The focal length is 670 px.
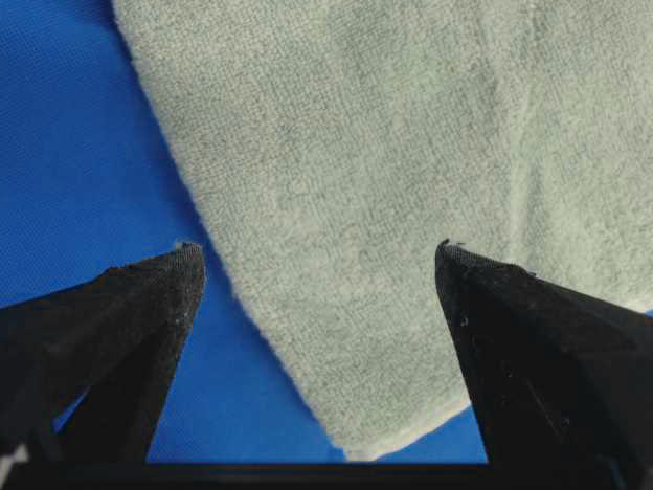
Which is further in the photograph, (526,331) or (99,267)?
(99,267)

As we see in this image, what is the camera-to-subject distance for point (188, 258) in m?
0.148

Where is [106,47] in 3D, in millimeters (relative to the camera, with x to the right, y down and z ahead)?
(-82, -73, 244)

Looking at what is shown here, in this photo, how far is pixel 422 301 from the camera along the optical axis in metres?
0.263

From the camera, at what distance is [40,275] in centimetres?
25.6

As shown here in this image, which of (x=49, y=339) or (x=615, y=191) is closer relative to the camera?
(x=49, y=339)

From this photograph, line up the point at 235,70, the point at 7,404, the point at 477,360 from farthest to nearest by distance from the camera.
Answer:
the point at 235,70 > the point at 477,360 > the point at 7,404

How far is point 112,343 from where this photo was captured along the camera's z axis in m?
0.107

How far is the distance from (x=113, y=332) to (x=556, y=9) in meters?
0.212

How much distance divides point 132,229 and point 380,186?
0.319ft

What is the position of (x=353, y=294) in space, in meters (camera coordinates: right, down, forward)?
(0.010, 0.019, 0.258)

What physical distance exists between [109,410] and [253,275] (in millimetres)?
123

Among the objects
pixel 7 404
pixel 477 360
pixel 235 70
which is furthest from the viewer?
pixel 235 70

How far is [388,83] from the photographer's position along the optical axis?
9.68 inches

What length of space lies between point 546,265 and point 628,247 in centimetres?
3.5

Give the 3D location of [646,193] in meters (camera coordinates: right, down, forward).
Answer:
(0.127, -0.021, 0.266)

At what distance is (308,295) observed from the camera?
0.254m

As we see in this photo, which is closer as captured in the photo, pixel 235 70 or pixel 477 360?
pixel 477 360

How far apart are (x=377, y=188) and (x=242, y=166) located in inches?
2.02

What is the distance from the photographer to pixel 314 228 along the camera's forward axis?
0.252 meters

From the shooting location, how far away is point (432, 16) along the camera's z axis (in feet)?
0.800

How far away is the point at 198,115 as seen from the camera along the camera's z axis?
0.240 m

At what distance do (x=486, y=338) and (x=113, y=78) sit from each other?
0.177 m
